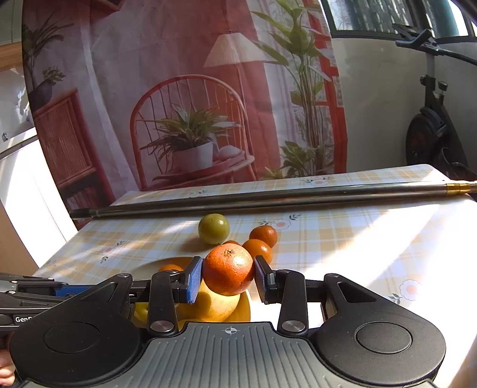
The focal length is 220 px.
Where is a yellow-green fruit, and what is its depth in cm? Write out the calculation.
Pixel: (214, 228)
Edges: (198, 229), (229, 229)
Size in pixels = 229 - 198 = 31 px
Actual size ≈ 4.6 cm
Depth = focal length × actual size / size in pixels = 220 × 4.6 / 31 = 32.6 cm
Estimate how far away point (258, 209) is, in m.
0.395
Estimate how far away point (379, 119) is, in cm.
105.6
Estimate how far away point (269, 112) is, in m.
0.772
